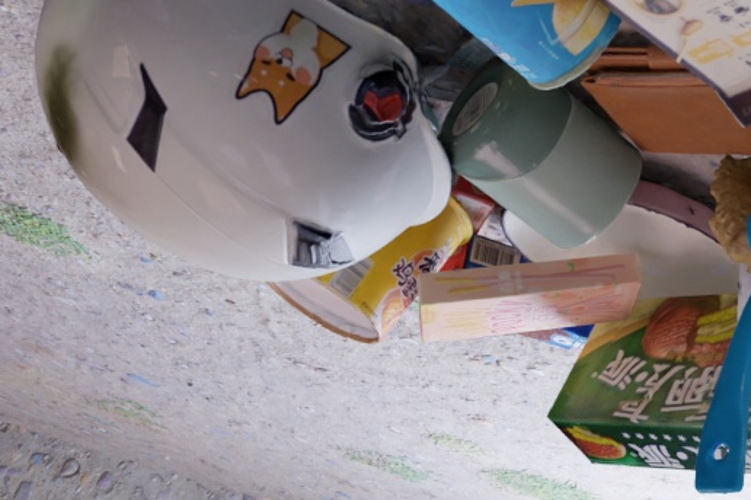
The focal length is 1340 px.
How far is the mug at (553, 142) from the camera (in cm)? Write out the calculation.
Endpoints: (460, 89), (622, 211)
Physical span: about 12.9 cm
Apparent span = sqrt((622 - 460)^2 + (211 - 89)^2) = 203 px
Distance from the camera = focal length * physical span / apparent span = 1340 * 12.9 / 203 = 85.2 cm
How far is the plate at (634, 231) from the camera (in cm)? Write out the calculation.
Endpoints: (501, 225), (710, 213)
Physical span: about 15.2 cm
Apparent span = sqrt((710 - 501)^2 + (225 - 213)^2) = 209 px
Distance from the camera = focal length * physical span / apparent span = 1340 * 15.2 / 209 = 97.5 cm
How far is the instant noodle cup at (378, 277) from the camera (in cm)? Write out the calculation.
Endpoints: (281, 296), (468, 210)
Physical span: about 15.2 cm
Apparent span = sqrt((468 - 281)^2 + (296 - 210)^2) = 206 px
Distance from the camera = focal length * physical span / apparent span = 1340 * 15.2 / 206 = 98.9 cm
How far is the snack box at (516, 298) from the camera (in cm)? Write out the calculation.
Endpoints: (418, 307), (641, 285)
Physical span: about 16.1 cm
Apparent span = sqrt((641 - 418)^2 + (307 - 285)^2) = 224 px
Distance from the camera = focal length * physical span / apparent span = 1340 * 16.1 / 224 = 96.3 cm
